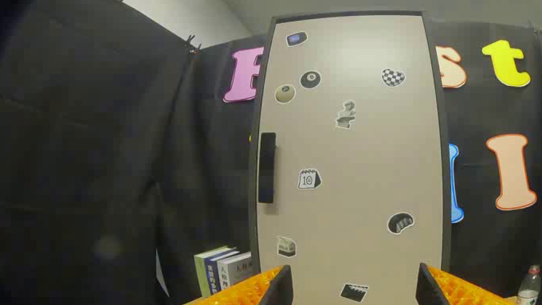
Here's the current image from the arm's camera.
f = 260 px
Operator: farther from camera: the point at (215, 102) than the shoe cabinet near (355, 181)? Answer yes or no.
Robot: yes
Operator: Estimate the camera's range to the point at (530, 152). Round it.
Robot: roughly 56 cm
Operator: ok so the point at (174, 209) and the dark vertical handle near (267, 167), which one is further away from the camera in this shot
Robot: the point at (174, 209)
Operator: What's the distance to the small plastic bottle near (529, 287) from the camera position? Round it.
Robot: roughly 31 cm
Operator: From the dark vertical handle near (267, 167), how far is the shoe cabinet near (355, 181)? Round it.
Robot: roughly 17 cm
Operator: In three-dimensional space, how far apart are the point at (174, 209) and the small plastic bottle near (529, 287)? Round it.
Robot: roughly 153 cm
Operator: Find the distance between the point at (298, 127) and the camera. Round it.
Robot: roughly 50 cm
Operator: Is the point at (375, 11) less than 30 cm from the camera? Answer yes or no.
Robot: no
